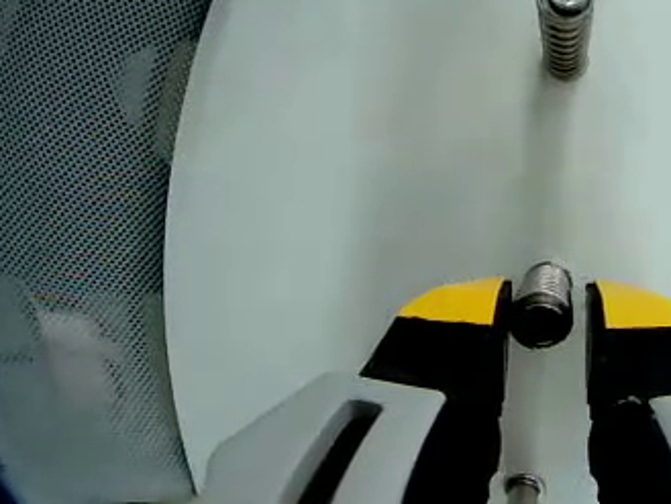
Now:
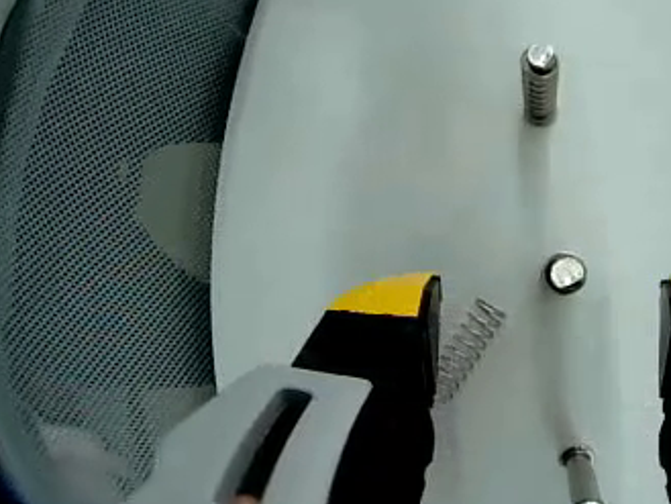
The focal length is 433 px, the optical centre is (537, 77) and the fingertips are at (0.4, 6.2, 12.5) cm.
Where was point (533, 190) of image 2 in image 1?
[540, 162]
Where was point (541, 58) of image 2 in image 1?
out of view
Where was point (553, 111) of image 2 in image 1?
[581, 63]
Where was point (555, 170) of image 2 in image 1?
[577, 136]
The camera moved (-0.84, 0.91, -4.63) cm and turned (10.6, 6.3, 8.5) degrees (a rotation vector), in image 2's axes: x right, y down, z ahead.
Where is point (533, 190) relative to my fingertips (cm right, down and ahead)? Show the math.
Same point in image 1: (540, 162)
Lens distortion: small
Without the rotation = (540, 162) rotated by (-10.6, -6.3, -8.5) degrees = (511, 252)
Shift in y = 252 - 190 = 62 px
Pixels from centre = 252 - 77 = 175 px
Depth = (focal length × move down - pixels from centre × move ahead) / shift = (433 × 0.91 - 175 × (-4.63)) / 62 = (394.03 - (-810.25)) / 62 = 1204.28 / 62 = 19.4 cm
Right of the camera = (x - centre x) × depth / focal length = (533 - 537) × 19.4 / 433 = -0.2 cm
Down from the camera = (y - centre y) × depth / focal length = (190 - 77) × 19.4 / 433 = 5.1 cm
Offset = (right, down, depth) - fingertips = (-0.2, 5.1, 19.4) - (0.4, 6.2, 12.5) = (-0.6, -1.1, 6.9) cm
Is that point where the fingertips would close? no
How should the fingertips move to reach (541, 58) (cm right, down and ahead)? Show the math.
Same point in image 1: out of view, so can't triangulate
Estimated depth ≈ 17.0 cm
Right of the camera = (x - centre x) × depth / focal length = (541 - 537) × 17.0 / 433 = 0.2 cm
Down from the camera = (y - centre y) × depth / focal length = (58 - 77) × 17.0 / 433 = -0.7 cm
Offset = (right, down, depth) - fingertips = (0.2, -0.7, 17.0) - (0.4, 6.2, 12.5) = (-0.2, -6.9, 4.5) cm
Is that point where the fingertips would close? no
